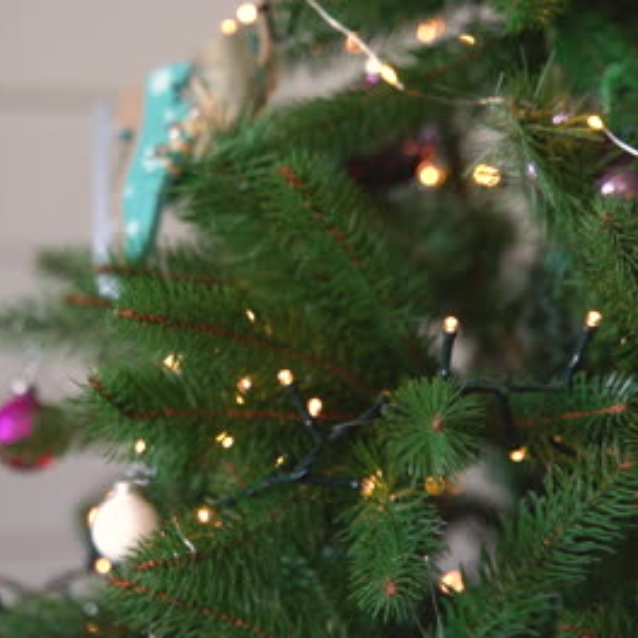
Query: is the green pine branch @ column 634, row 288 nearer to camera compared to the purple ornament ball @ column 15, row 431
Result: yes
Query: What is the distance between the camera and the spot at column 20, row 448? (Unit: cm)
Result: 95.5 centimeters
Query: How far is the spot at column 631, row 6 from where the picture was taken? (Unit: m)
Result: 0.818 meters
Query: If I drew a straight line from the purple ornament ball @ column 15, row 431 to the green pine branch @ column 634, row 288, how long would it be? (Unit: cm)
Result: 42.0 centimeters
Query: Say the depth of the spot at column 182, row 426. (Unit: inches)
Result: 28.3 inches
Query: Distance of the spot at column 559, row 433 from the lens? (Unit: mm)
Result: 721 millimeters
